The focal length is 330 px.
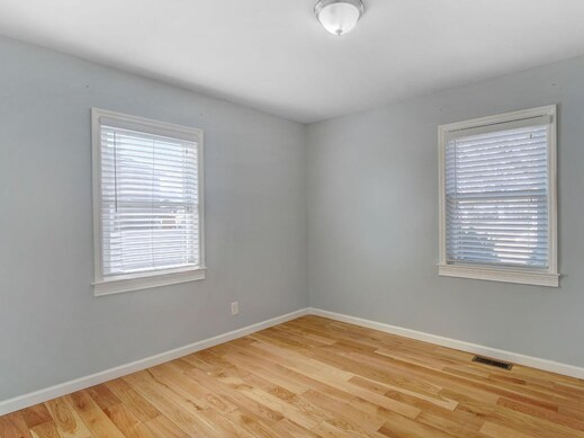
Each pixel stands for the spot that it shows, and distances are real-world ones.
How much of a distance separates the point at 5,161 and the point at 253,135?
2193mm

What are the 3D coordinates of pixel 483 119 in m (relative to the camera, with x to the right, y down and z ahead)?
(1.73, -0.89, 2.94)

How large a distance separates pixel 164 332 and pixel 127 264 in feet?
2.36

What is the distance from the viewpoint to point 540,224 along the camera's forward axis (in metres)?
2.64

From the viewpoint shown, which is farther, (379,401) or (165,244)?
(165,244)

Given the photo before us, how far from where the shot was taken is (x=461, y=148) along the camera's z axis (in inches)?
122

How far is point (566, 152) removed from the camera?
2.53 meters

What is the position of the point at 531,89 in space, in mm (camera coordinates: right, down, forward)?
(2000, -1074, 2705)

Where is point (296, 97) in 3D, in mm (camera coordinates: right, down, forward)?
(55, -1244, 3448)

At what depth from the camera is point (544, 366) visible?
2.60 meters

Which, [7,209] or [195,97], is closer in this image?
[7,209]

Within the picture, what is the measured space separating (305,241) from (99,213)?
2.46 m

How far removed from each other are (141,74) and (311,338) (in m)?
2.97

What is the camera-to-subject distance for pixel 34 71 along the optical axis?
242cm

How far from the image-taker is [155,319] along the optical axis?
9.73 feet

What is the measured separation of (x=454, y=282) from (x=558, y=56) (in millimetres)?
2025

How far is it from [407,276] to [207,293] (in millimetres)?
2092

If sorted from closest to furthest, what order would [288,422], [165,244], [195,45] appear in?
[288,422], [195,45], [165,244]

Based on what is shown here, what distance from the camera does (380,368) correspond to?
274 cm

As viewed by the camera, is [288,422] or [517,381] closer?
[288,422]

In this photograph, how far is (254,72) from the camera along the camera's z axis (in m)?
2.86

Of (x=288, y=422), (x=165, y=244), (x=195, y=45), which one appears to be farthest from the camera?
(x=165, y=244)

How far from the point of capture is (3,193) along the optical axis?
228 cm
